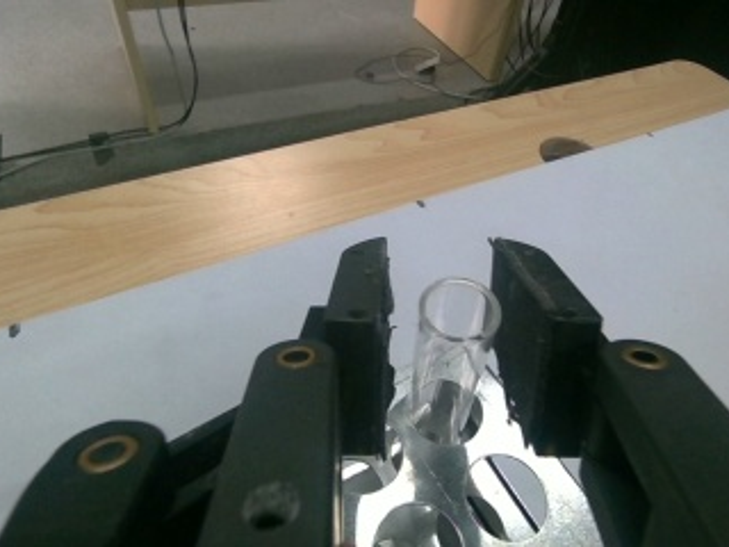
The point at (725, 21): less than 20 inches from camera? No
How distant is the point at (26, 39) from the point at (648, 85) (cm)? 205.7 centimetres
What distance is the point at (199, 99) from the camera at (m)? 1.580 metres
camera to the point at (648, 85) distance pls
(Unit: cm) 44.2 centimetres
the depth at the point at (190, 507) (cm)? 6.3 centimetres
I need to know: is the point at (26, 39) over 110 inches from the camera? No
